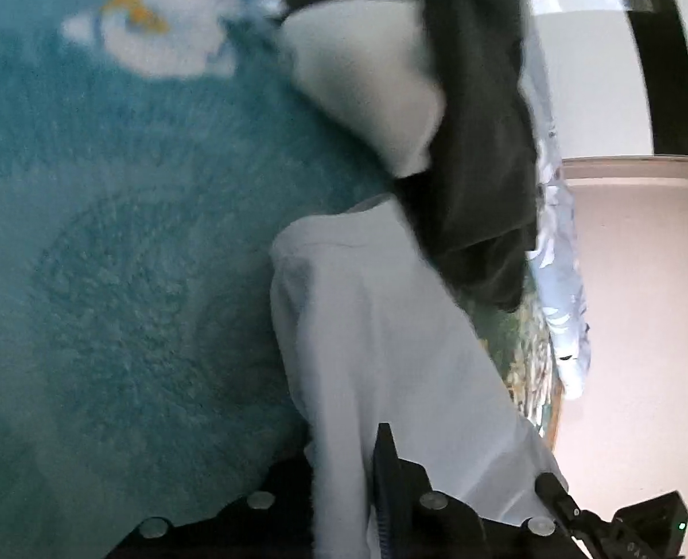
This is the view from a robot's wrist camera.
Prompt: Estimate the camera's range to pixel (420,69). (Unit: cm) Roughly is fine. Leave out the unit.
Response: 17

Prompt: How much is the distance from pixel (315,182) to pixel (89,400), in cm? Roughly is fine. Leave out the unit.
Response: 17

Prompt: Judging from the image, how far is pixel (518,533) from pixel (89,507), in cm? Roughly is fine. Leave out the unit.
Response: 14

Prompt: Camera distance of pixel (89,400), in cm? Roughly is fine. Leave out the unit.
Response: 9

Prompt: How far are pixel (349,106) and pixel (420,69) from each other, in cm? Roughly is fine. Leave out the unit.
Response: 5

Prompt: So how far away from us is pixel (518,533) in this picture, in cm? Roughly is fine. Leave out the unit.
Response: 6

Prompt: Which lies at the greater depth: pixel (315,182) or pixel (89,507)?
Response: pixel (315,182)

Prompt: distance from camera to pixel (349,106), in cm? Roughly is fine. Leave out the unit.
Response: 18

